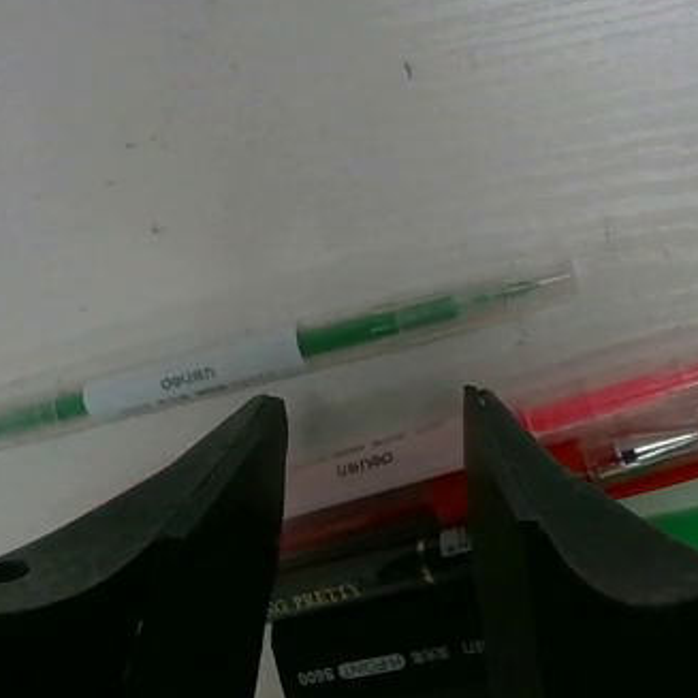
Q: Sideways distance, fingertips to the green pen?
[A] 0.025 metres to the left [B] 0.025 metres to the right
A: A
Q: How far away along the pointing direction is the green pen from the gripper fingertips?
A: 0.020 metres
